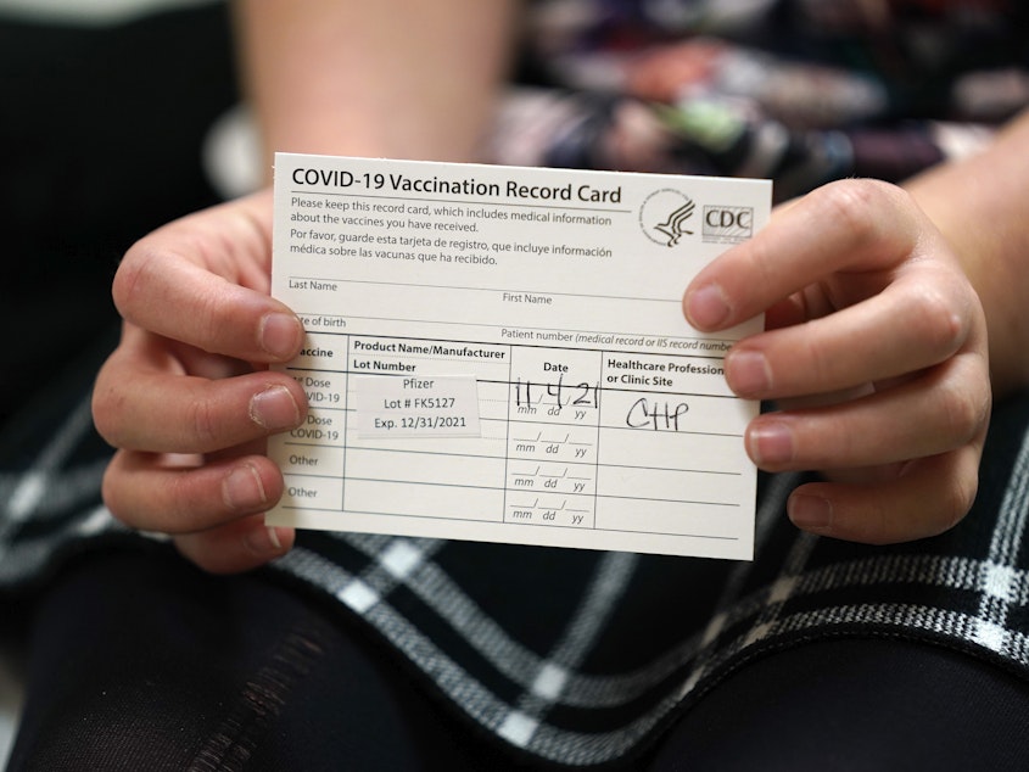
- How wide is the covid-19 vaccination record card at pixel (x=513, y=354), so I know how far to open the claw?
- 103mm
